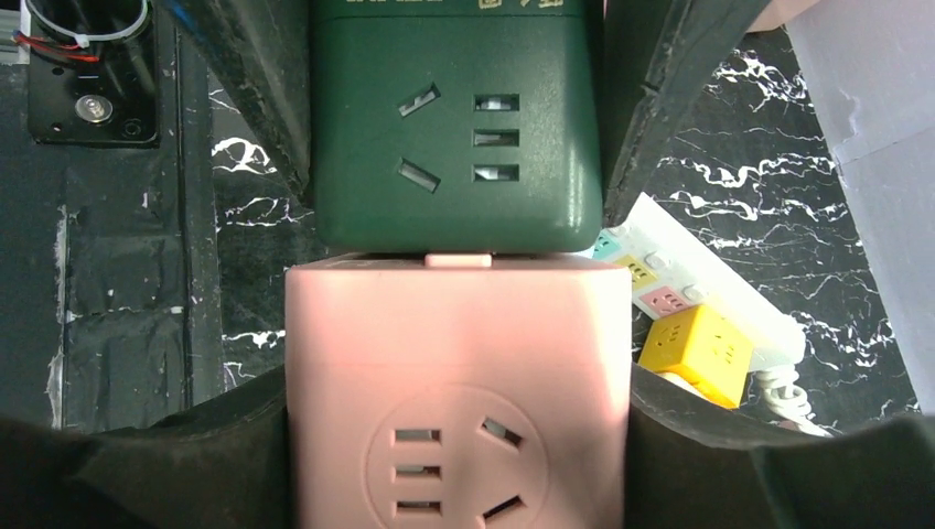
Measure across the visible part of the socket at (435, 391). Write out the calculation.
Real span ≈ 5.8 cm
Edges: (287, 391), (629, 391)
Apparent span = 629 − 287 = 342 px
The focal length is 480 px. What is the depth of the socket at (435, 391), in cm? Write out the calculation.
Distance = focal length × real span / apparent span = 480 × 5.8 / 342 = 8.1 cm
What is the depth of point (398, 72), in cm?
8.6
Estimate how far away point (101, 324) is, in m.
0.29
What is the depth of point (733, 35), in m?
0.07
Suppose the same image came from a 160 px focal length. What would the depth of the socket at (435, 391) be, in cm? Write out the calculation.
Distance = focal length × real span / apparent span = 160 × 5.8 / 342 = 2.7 cm
